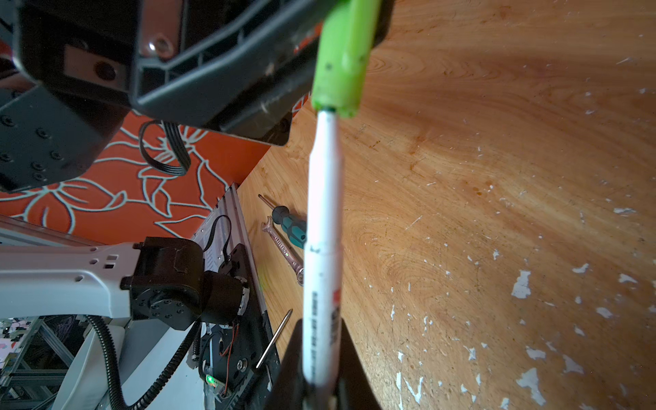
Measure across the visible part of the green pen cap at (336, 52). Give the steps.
Physical size ≈ 1.1 cm
Edge pixels: (318, 48), (368, 60)
Apparent size = √((368 − 318)² + (60 − 48)²) = 51 px
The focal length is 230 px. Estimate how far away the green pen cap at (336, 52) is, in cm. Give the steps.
Distance from the camera = focal length × physical size ÷ apparent size = 230 × 1.1 ÷ 51 = 5.0 cm
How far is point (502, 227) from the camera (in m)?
0.19
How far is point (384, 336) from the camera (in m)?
0.21
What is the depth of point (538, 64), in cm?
22.5
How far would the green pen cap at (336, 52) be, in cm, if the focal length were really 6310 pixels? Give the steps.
Distance from the camera = focal length × physical size ÷ apparent size = 6310 × 1.1 ÷ 51 = 136.1 cm
